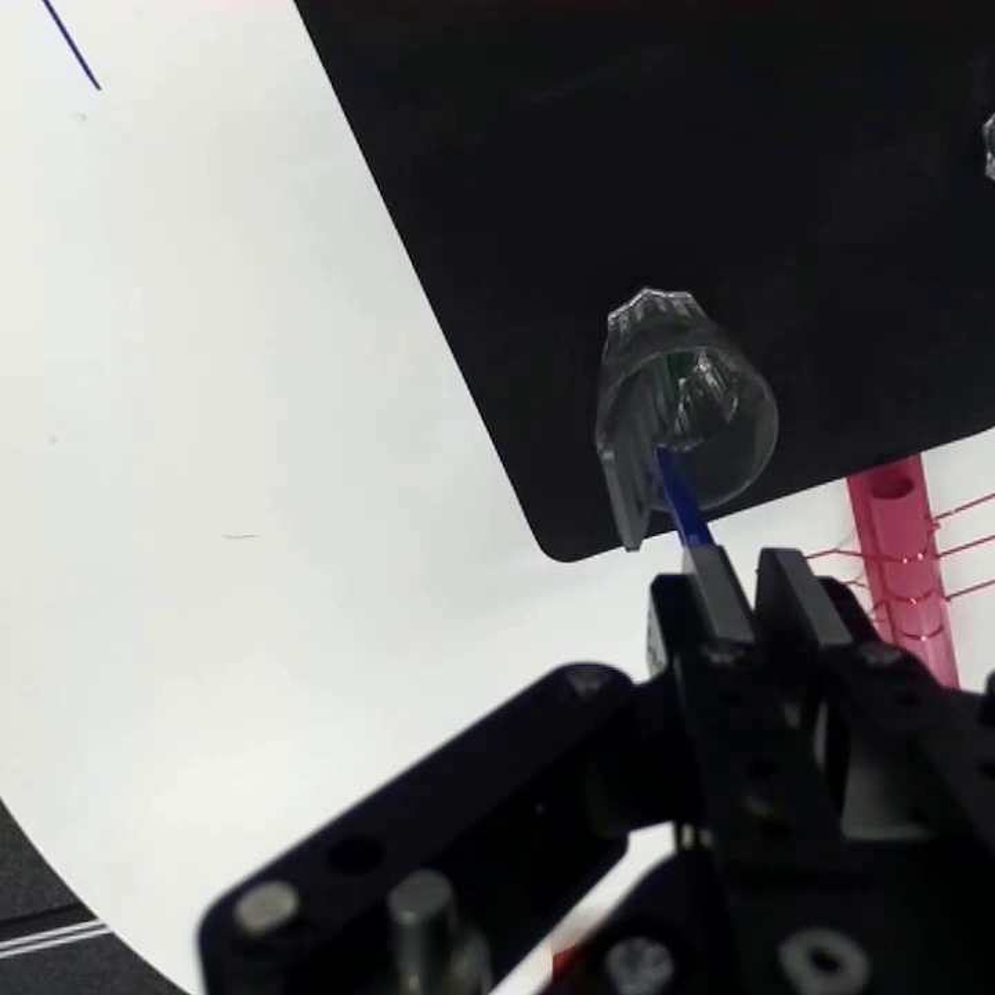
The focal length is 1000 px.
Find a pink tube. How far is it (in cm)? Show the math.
Location: (890, 502)
Edges: (868, 585), (940, 570)
Apparent size = √((940 − 868)² + (585 − 570)²) = 74 px
Real size ≈ 4.3 cm
Depth = focal length × real size ÷ apparent size = 1000 × 4.3 ÷ 74 = 58.1 cm
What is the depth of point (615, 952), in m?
0.086
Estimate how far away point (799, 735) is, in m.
0.106
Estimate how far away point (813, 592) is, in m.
0.150
